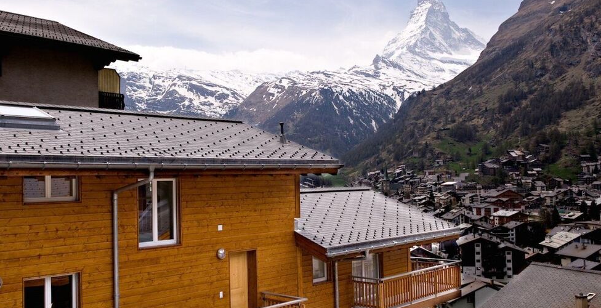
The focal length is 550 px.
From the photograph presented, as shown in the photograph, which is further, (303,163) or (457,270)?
(457,270)

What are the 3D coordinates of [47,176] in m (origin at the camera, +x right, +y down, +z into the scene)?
(-4.74, 0.42, 10.05)

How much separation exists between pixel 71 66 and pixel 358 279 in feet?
43.1

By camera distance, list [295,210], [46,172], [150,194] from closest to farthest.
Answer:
[46,172] → [150,194] → [295,210]

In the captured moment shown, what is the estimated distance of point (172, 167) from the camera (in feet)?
36.2

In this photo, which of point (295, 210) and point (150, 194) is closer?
point (150, 194)

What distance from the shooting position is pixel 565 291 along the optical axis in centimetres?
3375

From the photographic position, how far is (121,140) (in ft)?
37.3

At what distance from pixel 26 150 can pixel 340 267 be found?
9.81 meters

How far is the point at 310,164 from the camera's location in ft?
45.1

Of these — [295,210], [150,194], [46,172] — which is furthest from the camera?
[295,210]

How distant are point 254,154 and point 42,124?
4693 millimetres

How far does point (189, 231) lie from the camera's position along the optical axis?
1220cm

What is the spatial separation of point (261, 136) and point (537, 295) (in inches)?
1060

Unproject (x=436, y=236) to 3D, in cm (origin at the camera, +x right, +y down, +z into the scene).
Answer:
(434, 265, 1756)

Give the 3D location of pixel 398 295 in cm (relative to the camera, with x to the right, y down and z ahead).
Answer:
(293, 426, 1650)

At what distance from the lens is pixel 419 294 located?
1735 centimetres

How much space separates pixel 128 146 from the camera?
11.1 metres

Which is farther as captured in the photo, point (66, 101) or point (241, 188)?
point (66, 101)

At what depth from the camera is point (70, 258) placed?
10.3m

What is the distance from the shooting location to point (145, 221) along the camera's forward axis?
1172 cm

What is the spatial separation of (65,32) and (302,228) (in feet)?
42.3

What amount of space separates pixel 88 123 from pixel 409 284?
34.9 ft
